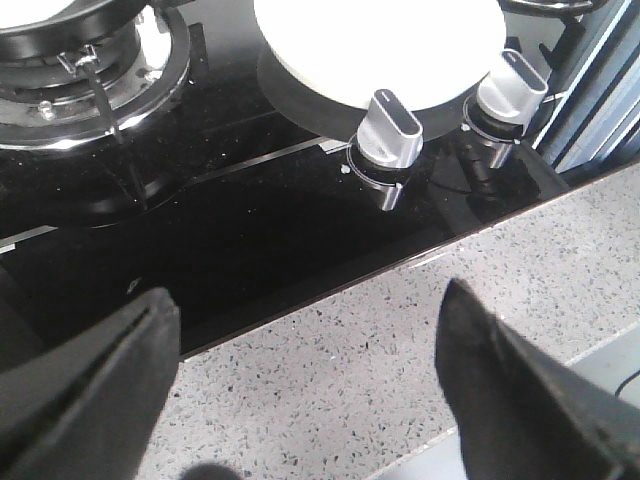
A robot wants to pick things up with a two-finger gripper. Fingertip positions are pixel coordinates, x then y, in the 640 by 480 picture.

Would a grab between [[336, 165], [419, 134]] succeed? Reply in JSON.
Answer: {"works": true}

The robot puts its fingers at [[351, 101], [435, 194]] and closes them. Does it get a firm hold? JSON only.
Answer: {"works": true}

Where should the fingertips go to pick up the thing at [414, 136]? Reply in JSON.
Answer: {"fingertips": [[352, 123], [405, 180]]}

